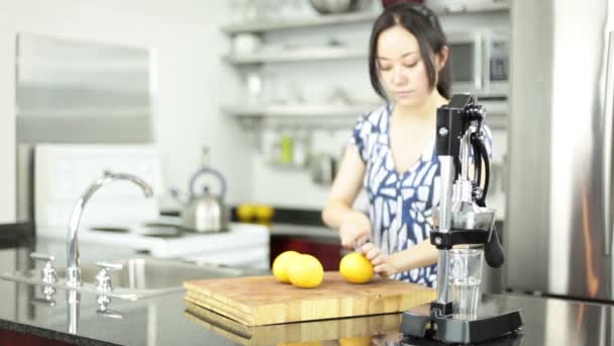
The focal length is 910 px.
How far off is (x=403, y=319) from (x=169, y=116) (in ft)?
10.0

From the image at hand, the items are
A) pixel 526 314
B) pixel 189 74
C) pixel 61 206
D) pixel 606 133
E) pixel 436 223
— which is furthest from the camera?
pixel 189 74

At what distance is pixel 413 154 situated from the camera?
2441mm

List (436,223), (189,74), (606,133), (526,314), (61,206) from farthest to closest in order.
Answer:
(189,74), (61,206), (606,133), (526,314), (436,223)

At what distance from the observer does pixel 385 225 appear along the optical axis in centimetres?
249

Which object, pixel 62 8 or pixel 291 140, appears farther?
pixel 291 140

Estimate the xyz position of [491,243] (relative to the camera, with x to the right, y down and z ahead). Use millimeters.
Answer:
(337, 128, 1666)

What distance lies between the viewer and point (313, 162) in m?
4.85

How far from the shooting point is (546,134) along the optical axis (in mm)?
3303

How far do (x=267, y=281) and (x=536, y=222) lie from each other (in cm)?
157

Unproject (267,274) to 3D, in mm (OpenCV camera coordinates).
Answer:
(-110, 280, 2514)

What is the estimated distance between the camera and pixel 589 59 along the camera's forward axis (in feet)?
10.5

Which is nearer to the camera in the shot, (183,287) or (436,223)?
(436,223)

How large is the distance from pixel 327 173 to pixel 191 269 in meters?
1.96

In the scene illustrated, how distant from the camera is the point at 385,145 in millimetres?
2484

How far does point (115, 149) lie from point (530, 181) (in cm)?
185

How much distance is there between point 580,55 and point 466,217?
1806 mm

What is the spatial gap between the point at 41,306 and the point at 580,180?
1.96 metres

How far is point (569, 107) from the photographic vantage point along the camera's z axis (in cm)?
325

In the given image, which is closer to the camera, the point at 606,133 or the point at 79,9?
the point at 606,133

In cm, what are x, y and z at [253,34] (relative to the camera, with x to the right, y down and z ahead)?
(-29, -75, 496)

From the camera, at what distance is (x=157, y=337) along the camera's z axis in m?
1.74

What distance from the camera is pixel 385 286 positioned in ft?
6.68
